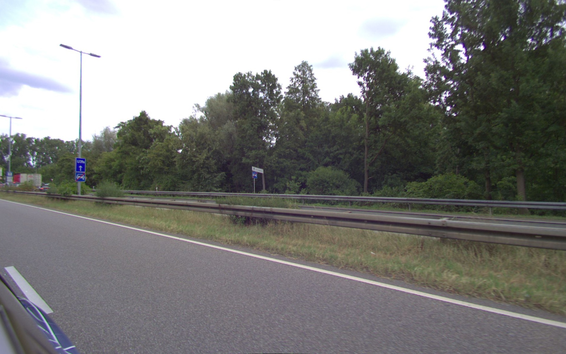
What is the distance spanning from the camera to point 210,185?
122 feet

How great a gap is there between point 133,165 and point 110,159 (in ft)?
50.1

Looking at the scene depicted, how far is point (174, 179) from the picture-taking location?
146 ft

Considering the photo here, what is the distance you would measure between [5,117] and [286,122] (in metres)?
37.0

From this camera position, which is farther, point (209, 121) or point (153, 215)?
point (209, 121)

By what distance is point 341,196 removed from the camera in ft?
79.7

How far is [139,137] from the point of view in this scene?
53526 mm

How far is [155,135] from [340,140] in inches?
1232

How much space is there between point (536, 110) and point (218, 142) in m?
32.5

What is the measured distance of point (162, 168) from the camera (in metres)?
44.8

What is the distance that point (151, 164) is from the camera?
147 ft

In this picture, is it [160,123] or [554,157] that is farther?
[160,123]

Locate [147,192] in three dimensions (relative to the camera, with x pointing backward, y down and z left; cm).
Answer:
(-4010, 216, 1787)

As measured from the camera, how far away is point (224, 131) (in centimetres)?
4108

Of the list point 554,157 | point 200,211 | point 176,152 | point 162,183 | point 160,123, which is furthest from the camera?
point 160,123

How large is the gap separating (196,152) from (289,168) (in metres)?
12.0

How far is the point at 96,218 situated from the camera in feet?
39.1

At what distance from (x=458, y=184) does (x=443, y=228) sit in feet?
63.3

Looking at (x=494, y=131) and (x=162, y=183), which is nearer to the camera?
(x=494, y=131)

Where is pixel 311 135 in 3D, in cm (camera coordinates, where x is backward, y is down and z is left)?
(-4421, -593, -499)

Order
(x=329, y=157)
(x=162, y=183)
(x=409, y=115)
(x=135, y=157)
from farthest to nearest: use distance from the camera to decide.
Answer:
(x=135, y=157) → (x=162, y=183) → (x=329, y=157) → (x=409, y=115)

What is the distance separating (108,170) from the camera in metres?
59.6

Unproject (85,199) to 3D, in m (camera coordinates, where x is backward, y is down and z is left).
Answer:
(-17.24, 1.32, 11.32)
